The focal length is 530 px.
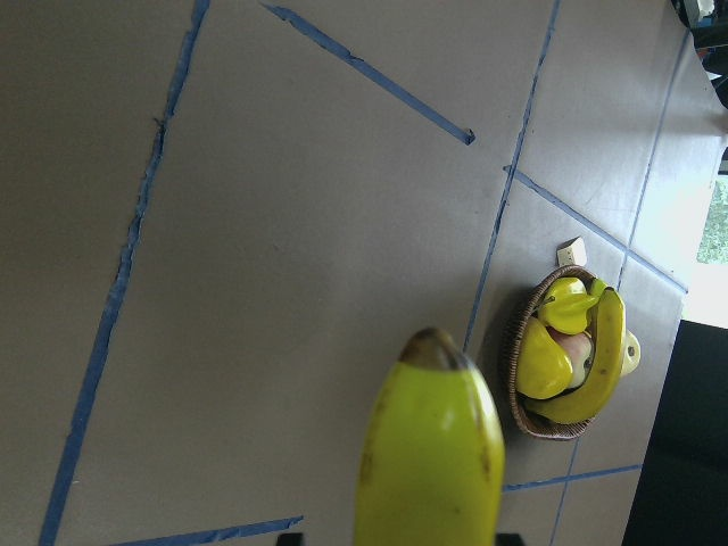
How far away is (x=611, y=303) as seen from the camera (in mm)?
660

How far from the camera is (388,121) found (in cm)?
46.8

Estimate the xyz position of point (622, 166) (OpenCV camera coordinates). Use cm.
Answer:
(40.1, -17.0, 82.0)

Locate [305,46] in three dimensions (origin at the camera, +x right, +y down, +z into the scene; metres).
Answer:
(-0.044, -0.173, 0.397)

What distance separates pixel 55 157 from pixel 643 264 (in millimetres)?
942

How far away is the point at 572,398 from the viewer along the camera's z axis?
67.5 centimetres

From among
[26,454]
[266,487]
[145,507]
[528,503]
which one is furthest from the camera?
[528,503]

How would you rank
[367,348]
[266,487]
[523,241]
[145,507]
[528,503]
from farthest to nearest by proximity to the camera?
[528,503] > [523,241] > [367,348] > [266,487] > [145,507]

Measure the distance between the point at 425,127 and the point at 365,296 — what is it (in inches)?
6.71

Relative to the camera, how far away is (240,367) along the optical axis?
406 millimetres

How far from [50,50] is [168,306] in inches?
6.50

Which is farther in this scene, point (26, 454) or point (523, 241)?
point (523, 241)

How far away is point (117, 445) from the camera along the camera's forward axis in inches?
13.77

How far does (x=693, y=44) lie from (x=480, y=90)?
2.157 ft

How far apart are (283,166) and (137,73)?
0.119m

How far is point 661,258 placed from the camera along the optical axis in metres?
1.012

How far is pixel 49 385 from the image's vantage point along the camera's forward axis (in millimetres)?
315

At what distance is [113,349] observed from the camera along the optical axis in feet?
1.108

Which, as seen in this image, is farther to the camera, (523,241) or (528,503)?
(528,503)

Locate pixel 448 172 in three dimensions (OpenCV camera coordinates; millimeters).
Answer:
(85, -105, 536)

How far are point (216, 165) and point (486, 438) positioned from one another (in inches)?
11.53

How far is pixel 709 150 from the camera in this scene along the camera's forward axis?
1110 mm

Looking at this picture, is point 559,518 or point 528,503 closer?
point 528,503
